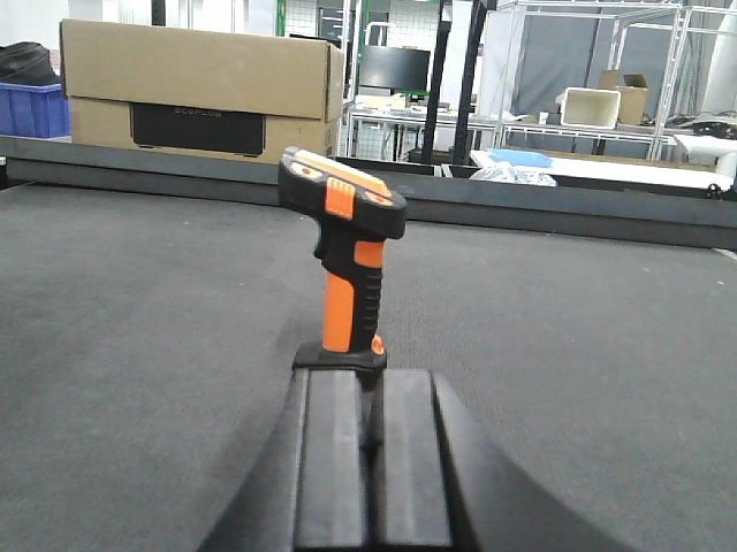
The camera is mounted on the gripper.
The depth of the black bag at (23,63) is 170 cm.
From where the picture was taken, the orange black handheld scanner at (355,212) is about 41 cm away.
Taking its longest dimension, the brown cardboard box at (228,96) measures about 49 cm.
